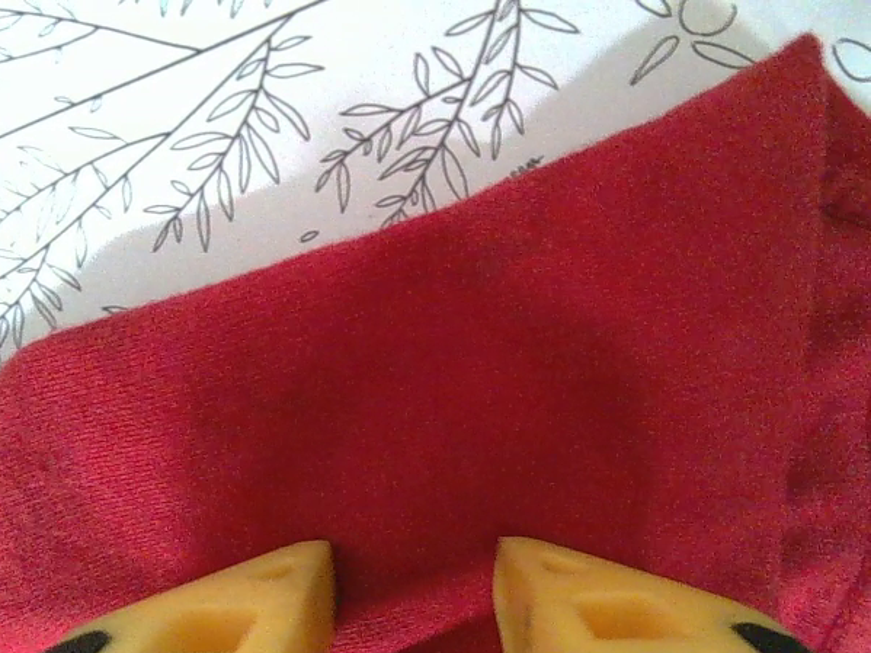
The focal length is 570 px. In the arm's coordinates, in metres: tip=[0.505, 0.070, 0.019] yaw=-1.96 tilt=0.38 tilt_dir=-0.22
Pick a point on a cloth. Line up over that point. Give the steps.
Cloth: pixel (450, 380)
Going straight down, the gripper lands at: (417, 564)
Offset right in the image ≈ 0.006 m
Offset up in the image ≈ 0.031 m
Image right, in the arm's axes = (cos(yaw), sin(yaw)) = (cos(-1.96), sin(-1.96)) = (-0.379, -0.925)
Image up, in the arm's axes = (-sin(yaw), cos(yaw)) = (0.925, -0.379)
Move = offset right × image right + offset up × image up = 0.006 × (-0.379, -0.925) + 0.031 × (0.925, -0.379) = (0.026, -0.017) m
Target = tip + move = (0.505, 0.070) + (0.026, -0.017) = (0.531, 0.053) m
Distance to move = √(0.026² + (-0.017)²) = 0.031 m
Lined up to begin with (within 0.02 m)? 0.031 ≥ 0.02, so no
